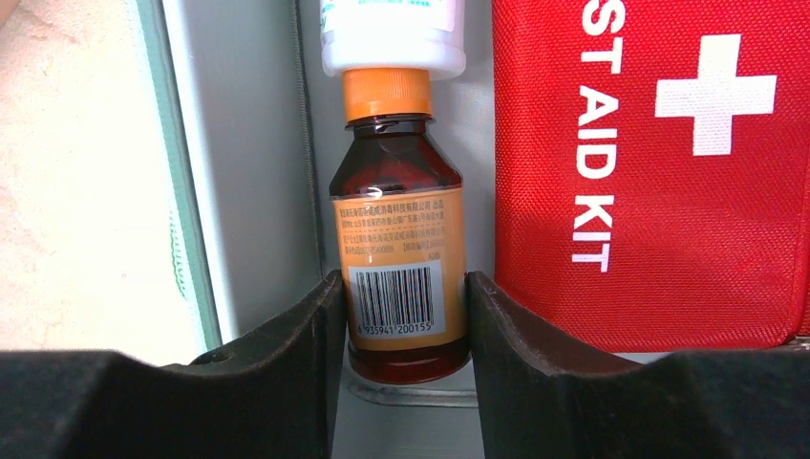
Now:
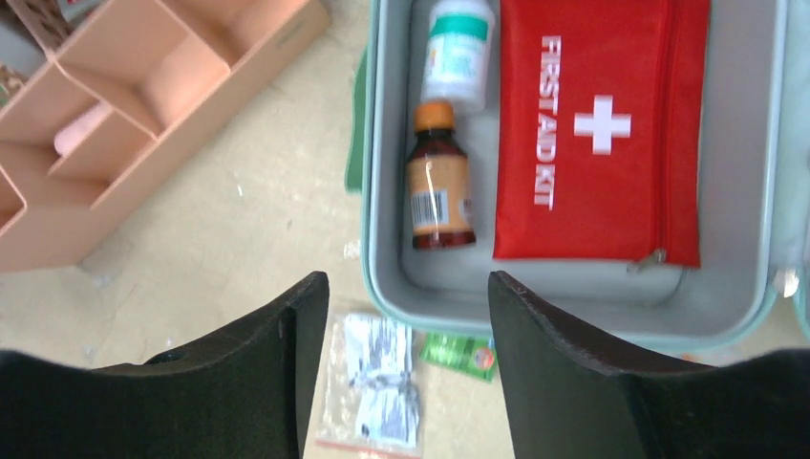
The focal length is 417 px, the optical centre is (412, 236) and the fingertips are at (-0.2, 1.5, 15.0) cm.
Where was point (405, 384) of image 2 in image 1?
out of view
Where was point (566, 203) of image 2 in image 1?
[637, 255]
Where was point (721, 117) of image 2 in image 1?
out of view
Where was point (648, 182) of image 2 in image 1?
[801, 198]
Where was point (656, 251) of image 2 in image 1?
[798, 336]
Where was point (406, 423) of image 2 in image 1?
out of view
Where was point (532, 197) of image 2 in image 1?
[567, 251]
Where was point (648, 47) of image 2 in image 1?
out of view
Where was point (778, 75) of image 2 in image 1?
out of view
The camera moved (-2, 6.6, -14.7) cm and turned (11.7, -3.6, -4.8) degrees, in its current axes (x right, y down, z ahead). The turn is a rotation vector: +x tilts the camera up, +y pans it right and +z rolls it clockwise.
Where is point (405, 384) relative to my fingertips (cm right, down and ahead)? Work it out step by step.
Same point in image 1: out of view, so can't triangulate
Estimated depth ≈ 32.8 cm
Right of the camera = (x - centre x) · depth / focal length = (405 - 412) · 32.8 / 417 = -0.6 cm
Down from the camera = (y - centre y) · depth / focal length = (384 - 236) · 32.8 / 417 = 11.6 cm
Offset = (right, down, depth) - fingertips = (-0.6, 11.6, 32.8) - (-0.2, 1.5, 15.0) = (-0.4, 10.1, 17.8) cm
If I closed now, would that point be between the fingertips? no
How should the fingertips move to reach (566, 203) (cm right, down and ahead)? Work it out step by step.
Same point in image 1: (637, 255)
Lens distortion: small
Without the rotation = (637, 255) rotated by (-11.7, 3.6, 4.8) degrees = (675, 366)
Disparity in y = 366 - 203 = 163 px
Pixels from centre = 366 - 236 = 130 px
Depth = (focal length · move down - pixels from centre · move ahead) / disparity = (417 · 6.6 - 130 · (-14.7)) / 163 = (2752.2 - (-1911)) / 163 = 4663.2 / 163 = 28.6 cm
Right of the camera = (x - centre x) · depth / focal length = (566 - 412) · 28.6 / 417 = 10.6 cm
Down from the camera = (y - centre y) · depth / focal length = (203 - 236) · 28.6 / 417 = -2.3 cm
Offset = (right, down, depth) - fingertips = (10.6, -2.3, 28.6) - (-0.2, 1.5, 15.0) = (10.8, -3.8, 13.6) cm
If I closed now, would that point be between the fingertips? no
